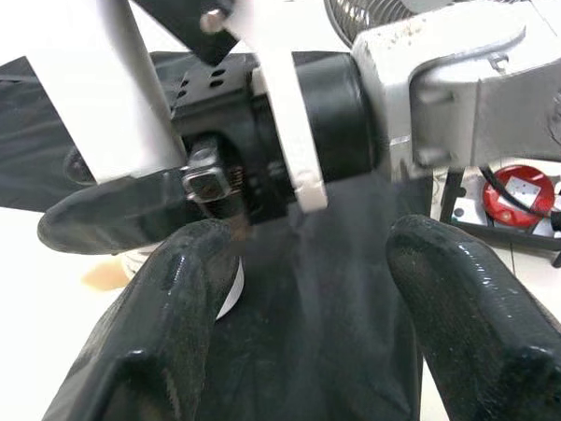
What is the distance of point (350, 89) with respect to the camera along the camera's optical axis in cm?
11.5

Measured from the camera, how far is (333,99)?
0.115 m

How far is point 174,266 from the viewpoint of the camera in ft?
0.229

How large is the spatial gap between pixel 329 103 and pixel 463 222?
3.165 feet

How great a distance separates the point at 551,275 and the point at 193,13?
42.86 inches

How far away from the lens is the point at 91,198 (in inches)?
4.76

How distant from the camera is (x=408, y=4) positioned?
43.7 centimetres

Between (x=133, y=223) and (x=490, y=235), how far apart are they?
1.019 meters

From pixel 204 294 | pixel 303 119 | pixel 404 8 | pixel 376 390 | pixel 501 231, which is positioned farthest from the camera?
pixel 501 231

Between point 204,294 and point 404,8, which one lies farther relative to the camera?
point 404,8

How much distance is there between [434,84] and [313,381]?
127 millimetres

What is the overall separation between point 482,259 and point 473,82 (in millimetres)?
60

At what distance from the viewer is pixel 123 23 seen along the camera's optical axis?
11.0 centimetres

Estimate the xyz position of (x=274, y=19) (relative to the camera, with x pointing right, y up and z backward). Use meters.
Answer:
(-0.001, 0.048, -0.095)

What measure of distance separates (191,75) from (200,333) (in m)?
0.091

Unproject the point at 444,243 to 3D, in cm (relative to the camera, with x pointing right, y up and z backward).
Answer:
(3.2, -0.6, -7.4)

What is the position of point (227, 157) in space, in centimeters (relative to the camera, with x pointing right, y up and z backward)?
(-1.6, 1.7, -11.8)

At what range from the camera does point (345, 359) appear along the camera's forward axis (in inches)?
6.66

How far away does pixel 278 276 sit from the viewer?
20.8cm

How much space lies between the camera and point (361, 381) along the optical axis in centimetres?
16.2

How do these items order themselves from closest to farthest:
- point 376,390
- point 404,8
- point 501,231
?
point 376,390
point 404,8
point 501,231

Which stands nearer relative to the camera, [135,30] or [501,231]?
[135,30]

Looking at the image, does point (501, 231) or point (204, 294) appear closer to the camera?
point (204, 294)
